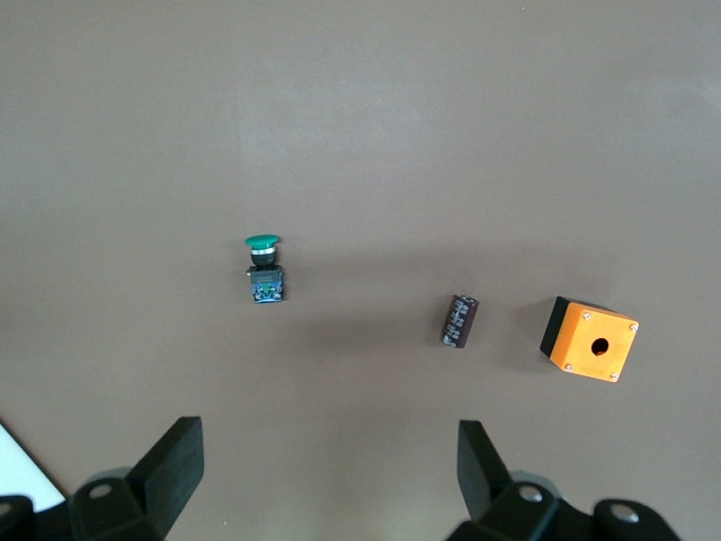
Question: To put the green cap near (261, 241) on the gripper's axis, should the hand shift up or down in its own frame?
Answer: Up

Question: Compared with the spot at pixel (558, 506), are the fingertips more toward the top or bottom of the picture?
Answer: Top

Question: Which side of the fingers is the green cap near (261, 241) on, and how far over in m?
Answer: Left by 0.102 metres

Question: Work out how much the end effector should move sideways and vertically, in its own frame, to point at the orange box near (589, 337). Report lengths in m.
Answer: Right by 0.277 metres, down by 0.055 metres

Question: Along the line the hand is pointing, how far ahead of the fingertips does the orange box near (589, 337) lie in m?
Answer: 0.333 metres

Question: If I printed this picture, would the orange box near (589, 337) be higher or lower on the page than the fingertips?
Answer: Higher

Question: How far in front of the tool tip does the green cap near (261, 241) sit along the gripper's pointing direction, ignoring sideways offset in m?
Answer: 0.346 metres

